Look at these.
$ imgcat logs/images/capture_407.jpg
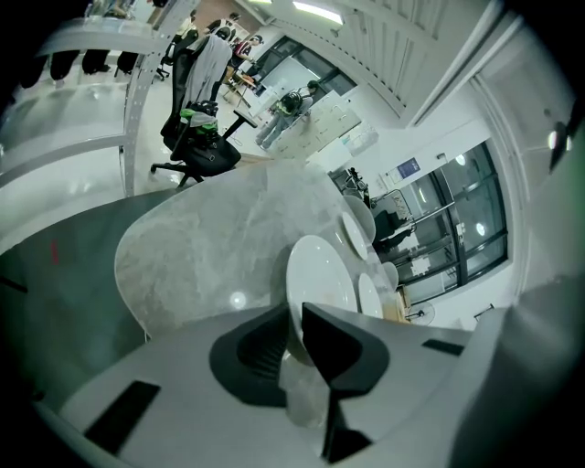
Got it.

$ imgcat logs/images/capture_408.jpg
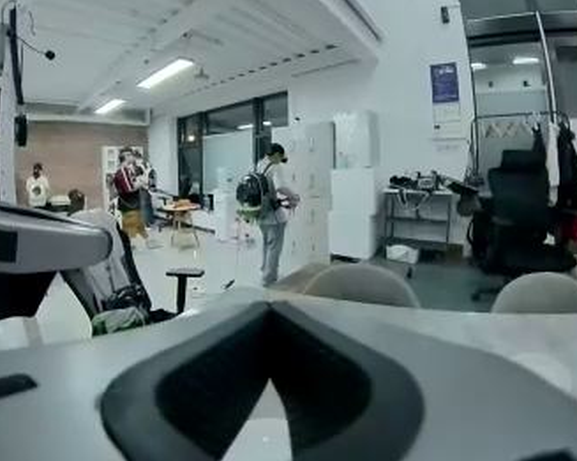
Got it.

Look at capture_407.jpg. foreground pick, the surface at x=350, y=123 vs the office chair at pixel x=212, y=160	office chair at pixel x=212, y=160
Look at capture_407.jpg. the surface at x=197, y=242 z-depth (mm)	81
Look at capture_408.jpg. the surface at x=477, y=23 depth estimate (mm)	2096
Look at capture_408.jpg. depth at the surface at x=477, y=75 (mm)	2304
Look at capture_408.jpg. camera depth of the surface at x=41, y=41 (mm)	1771
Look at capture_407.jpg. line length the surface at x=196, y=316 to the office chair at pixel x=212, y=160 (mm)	1051
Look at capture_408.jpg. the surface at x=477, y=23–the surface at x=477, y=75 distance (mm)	629
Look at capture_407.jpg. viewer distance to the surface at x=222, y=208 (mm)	105
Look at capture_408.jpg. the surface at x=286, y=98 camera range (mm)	3834
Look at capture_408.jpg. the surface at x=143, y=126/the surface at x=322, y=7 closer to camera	surface at x=322, y=7
